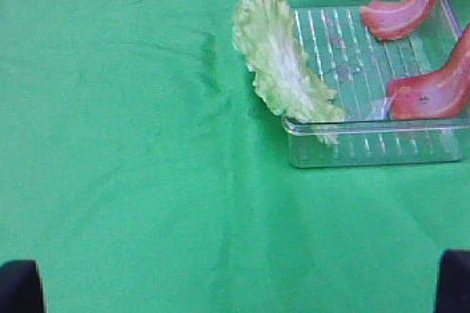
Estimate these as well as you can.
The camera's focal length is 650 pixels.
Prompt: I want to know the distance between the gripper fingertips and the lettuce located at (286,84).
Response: Roughly 12.2 inches.

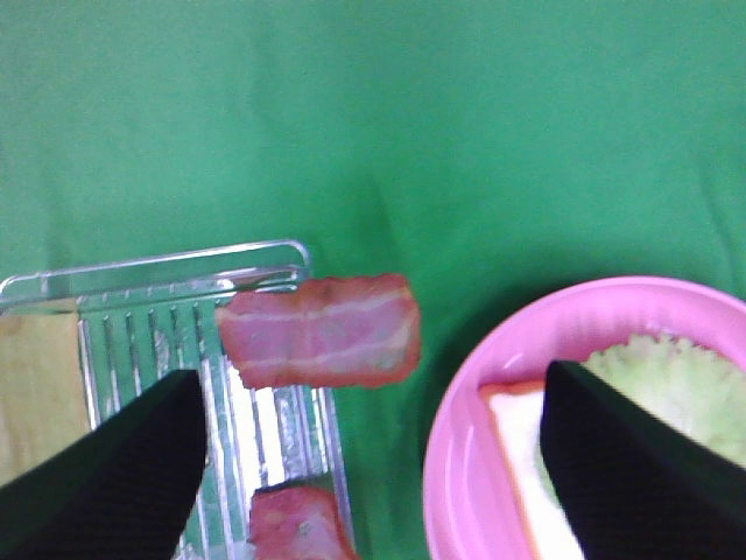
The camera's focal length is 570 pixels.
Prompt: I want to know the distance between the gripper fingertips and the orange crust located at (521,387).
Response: Roughly 7.1 inches.

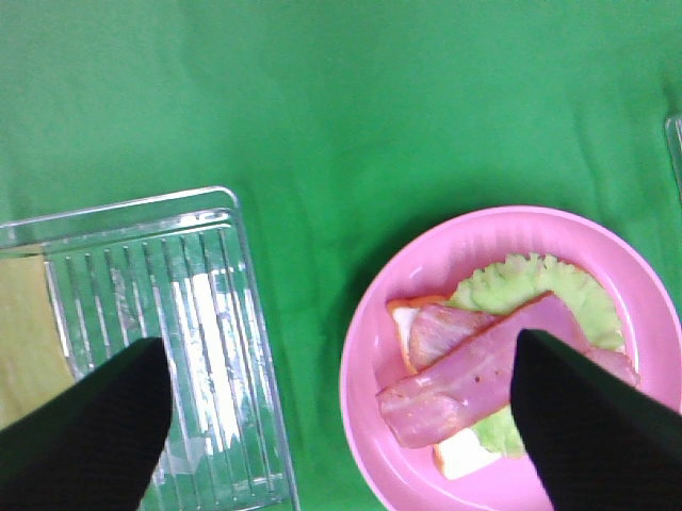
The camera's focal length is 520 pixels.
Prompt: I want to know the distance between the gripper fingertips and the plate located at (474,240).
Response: Roughly 8.7 inches.

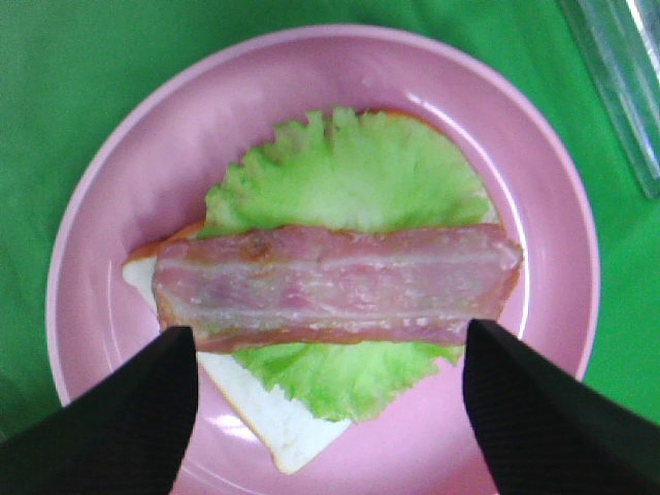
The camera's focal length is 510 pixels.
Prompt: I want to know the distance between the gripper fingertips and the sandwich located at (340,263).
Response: Roughly 2.7 inches.

